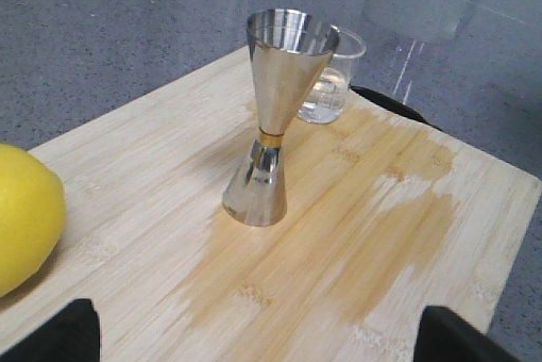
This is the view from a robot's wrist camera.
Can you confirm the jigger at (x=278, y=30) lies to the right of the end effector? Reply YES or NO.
YES
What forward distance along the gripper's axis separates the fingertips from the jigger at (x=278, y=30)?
Approximately 18.5 centimetres.
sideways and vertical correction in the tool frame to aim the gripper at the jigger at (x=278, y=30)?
1.2 centimetres to the right, 5.4 centimetres up.
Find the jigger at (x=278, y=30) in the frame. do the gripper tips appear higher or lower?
Lower.
